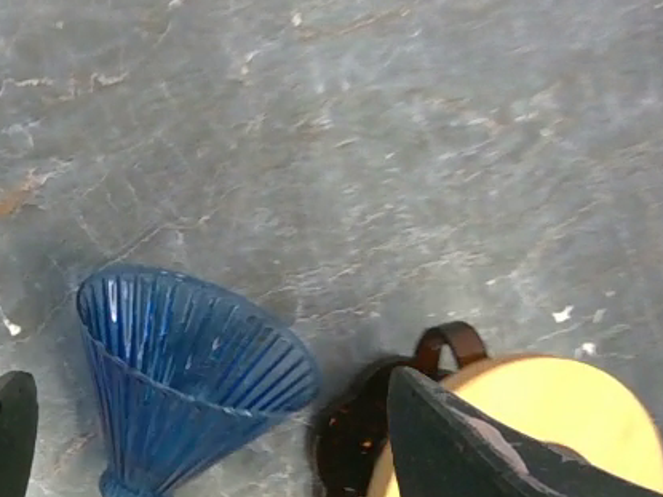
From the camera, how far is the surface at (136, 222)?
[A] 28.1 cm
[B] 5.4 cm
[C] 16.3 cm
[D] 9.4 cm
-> A
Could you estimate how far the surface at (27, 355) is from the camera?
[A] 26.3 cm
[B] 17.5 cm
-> A
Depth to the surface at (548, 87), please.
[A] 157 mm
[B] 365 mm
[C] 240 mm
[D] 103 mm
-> B
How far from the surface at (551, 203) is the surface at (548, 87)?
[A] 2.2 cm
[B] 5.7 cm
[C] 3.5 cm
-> B
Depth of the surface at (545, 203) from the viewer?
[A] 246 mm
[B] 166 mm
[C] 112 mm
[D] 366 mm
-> D
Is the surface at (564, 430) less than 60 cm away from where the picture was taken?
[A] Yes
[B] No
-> A
